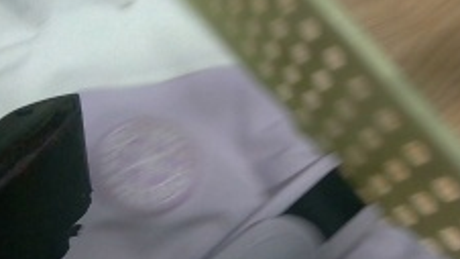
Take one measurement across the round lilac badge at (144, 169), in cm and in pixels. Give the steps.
Real span ≈ 2.9 cm
Edges: (144, 119), (144, 211)
Span in the image = 211 − 119 = 92 px
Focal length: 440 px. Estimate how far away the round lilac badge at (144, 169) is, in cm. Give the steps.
Depth = focal length × real span / span in the image = 440 × 2.9 / 92 = 13.9 cm
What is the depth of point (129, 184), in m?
0.129
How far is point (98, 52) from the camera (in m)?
0.152
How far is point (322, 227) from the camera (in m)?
0.142
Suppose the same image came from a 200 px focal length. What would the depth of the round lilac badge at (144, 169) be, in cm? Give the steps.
Depth = focal length × real span / span in the image = 200 × 2.9 / 92 = 6.3 cm
